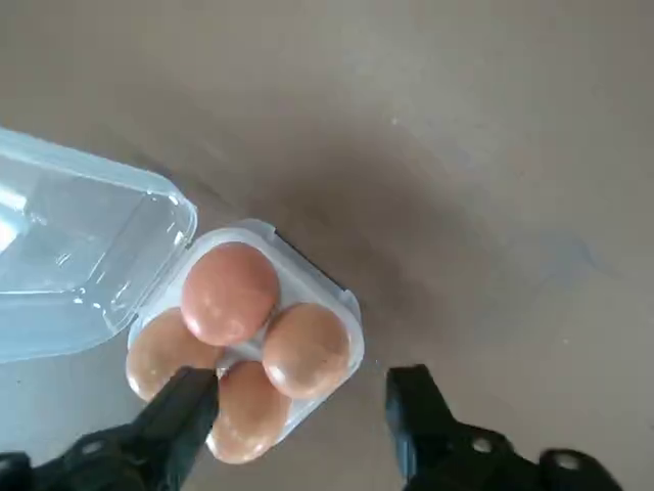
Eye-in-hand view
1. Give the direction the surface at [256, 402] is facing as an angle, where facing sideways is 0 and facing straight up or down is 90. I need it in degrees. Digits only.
43
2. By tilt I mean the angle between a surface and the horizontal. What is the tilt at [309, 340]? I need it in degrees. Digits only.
44
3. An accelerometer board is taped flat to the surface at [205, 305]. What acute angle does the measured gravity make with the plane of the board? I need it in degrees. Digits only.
62
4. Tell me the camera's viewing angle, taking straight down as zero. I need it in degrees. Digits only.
17
